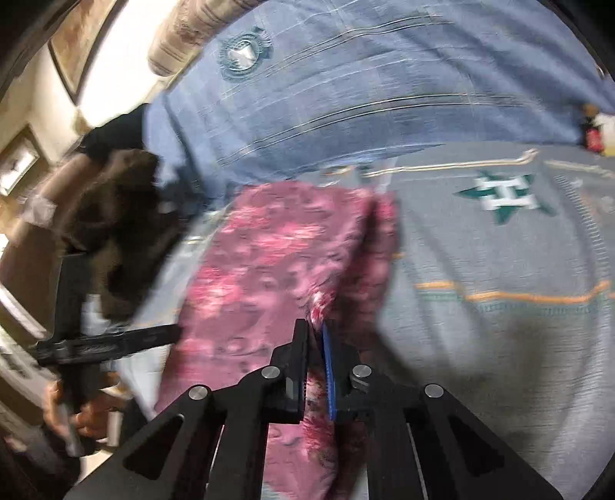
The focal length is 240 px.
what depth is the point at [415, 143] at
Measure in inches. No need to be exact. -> 13 in
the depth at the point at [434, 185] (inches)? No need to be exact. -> 9 in
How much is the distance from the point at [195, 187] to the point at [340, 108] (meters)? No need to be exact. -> 0.43 m
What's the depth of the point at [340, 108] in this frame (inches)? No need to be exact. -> 14 in
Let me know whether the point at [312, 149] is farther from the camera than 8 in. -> yep
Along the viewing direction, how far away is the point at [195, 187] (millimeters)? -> 568 mm
